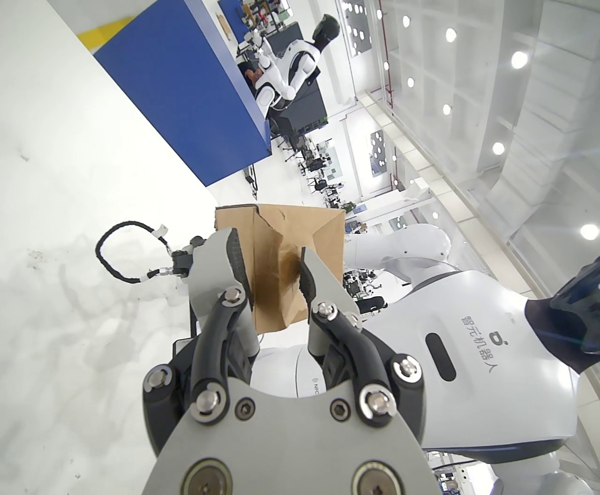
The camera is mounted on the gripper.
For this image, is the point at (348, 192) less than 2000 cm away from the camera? Yes
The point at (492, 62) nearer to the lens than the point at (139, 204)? No
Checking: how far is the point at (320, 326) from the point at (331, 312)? Approximately 0.7 cm
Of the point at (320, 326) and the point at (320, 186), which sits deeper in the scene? The point at (320, 186)
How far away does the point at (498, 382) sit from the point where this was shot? Approximately 27.4 cm
